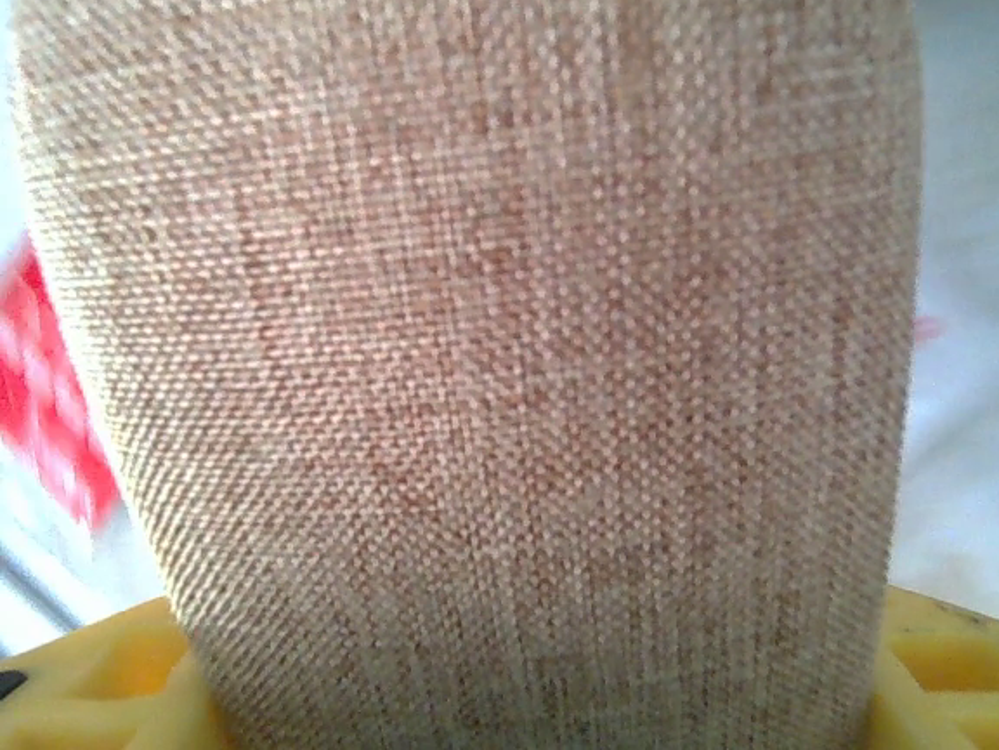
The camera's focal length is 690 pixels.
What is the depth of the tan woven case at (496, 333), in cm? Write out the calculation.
Actual span ~ 6.8 cm
Edge pixels: (66, 333), (909, 333)
Span in the image = 909 - 66 = 843 px
Depth = focal length * actual span / span in the image = 690 * 6.8 / 843 = 5.6 cm
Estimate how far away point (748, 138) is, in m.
0.049
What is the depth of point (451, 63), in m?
0.047
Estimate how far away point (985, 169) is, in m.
0.182
